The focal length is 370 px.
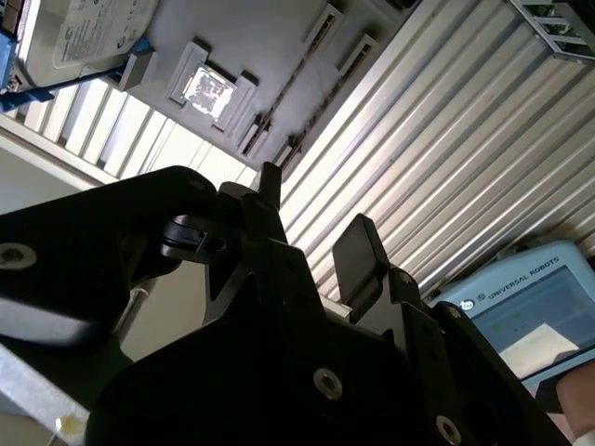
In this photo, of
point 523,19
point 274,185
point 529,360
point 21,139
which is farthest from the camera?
point 529,360

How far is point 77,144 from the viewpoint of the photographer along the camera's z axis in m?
0.363

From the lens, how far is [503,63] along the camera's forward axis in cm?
31.7

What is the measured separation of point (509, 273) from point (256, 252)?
0.387m

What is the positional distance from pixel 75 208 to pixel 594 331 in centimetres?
56.0

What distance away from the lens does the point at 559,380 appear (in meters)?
0.526

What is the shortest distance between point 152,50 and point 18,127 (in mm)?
166

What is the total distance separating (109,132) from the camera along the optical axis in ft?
1.168

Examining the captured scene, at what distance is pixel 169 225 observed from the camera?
0.097 meters

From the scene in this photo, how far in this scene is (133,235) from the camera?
8.6cm

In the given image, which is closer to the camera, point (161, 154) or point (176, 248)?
point (176, 248)

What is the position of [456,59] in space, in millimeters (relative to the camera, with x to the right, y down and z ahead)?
(138, -141, 317)

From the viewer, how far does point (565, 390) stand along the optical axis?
0.519m

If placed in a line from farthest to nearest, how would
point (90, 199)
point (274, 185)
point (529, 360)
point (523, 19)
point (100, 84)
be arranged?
point (529, 360), point (100, 84), point (523, 19), point (274, 185), point (90, 199)

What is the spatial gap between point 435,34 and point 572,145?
17.8 cm

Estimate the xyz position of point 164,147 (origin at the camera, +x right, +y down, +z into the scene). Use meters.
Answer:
(-0.131, -0.074, 0.364)

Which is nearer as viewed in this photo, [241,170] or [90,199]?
[90,199]

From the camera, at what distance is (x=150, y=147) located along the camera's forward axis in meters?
0.363

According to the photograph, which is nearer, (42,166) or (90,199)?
(90,199)

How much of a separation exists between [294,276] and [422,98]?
30.3 cm

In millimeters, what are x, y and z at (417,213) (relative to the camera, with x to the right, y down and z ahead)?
(131, -10, 396)

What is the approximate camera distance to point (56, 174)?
1.246 feet

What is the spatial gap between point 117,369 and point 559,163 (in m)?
0.430
